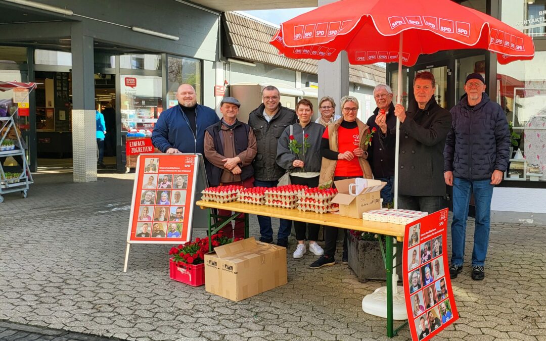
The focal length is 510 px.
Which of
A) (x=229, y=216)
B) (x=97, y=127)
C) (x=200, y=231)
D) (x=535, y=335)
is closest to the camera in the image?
(x=535, y=335)

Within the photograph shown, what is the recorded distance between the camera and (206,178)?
543 cm

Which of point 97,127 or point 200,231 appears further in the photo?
point 97,127

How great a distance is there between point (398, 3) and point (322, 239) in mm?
3363

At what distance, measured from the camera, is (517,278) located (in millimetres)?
4953

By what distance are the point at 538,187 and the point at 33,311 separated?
6.75 m

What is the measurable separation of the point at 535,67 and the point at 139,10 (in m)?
9.55

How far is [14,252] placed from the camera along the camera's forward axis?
596 centimetres

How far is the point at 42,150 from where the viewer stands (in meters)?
17.8

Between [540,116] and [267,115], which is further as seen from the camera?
[540,116]

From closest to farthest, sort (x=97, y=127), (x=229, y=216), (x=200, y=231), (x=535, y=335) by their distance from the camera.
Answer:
(x=535, y=335), (x=229, y=216), (x=200, y=231), (x=97, y=127)

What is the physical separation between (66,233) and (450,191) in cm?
576

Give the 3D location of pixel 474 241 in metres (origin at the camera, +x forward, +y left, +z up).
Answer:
(4.99, -1.98, -0.70)

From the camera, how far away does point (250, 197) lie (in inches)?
182

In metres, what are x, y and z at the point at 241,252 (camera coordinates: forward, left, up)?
(4.66, 0.29, -0.75)

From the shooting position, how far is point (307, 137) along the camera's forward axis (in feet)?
18.1

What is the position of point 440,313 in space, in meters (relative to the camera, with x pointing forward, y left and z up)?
(3.60, -1.18, -1.01)

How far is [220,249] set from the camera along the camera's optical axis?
455 centimetres

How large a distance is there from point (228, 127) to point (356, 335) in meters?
2.73

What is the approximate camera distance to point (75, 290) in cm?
464

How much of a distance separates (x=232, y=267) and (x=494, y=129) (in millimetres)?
2766

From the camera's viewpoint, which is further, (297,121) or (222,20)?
(222,20)

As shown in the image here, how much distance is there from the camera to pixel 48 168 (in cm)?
1496
